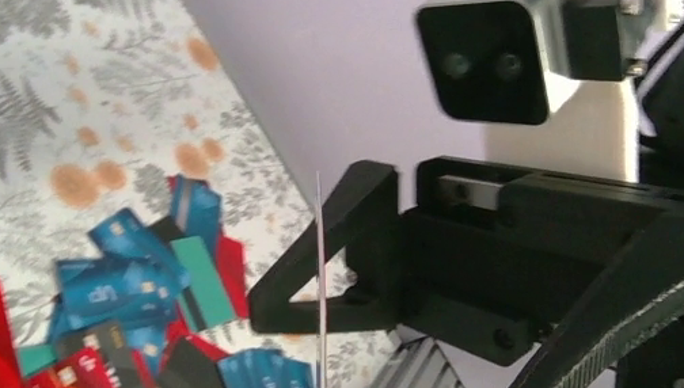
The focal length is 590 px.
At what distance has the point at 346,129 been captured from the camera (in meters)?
0.76

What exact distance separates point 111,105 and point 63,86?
4.9 centimetres

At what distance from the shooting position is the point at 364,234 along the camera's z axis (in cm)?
21.4

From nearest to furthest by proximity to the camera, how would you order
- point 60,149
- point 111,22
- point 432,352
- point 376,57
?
point 60,149 < point 111,22 < point 376,57 < point 432,352

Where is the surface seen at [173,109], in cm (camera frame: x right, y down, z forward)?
(-17.9, -8.9, 61.7)

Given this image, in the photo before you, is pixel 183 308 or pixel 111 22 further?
pixel 111 22

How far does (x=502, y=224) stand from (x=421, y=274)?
0.05 meters

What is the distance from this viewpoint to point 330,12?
2.395 feet

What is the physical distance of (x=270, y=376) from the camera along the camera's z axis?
0.53m

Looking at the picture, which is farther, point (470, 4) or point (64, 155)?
point (64, 155)

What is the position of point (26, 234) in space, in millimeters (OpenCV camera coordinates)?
(-232, 29, 418)

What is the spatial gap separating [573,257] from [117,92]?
0.49 metres

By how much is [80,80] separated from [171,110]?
0.10m

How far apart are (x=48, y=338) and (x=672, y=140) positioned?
38.6 cm

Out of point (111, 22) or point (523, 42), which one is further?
point (111, 22)

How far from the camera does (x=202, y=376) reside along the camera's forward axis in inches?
18.80

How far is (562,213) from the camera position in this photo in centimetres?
17.8

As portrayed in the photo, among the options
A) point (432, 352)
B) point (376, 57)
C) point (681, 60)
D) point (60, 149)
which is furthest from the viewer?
point (432, 352)

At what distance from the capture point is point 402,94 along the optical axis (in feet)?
2.37

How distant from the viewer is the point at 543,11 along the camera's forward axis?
0.549 ft

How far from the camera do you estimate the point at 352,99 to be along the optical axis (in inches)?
29.48

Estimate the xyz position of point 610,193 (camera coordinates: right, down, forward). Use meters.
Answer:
(0.078, 0.000, 0.175)

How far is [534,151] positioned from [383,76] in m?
0.53
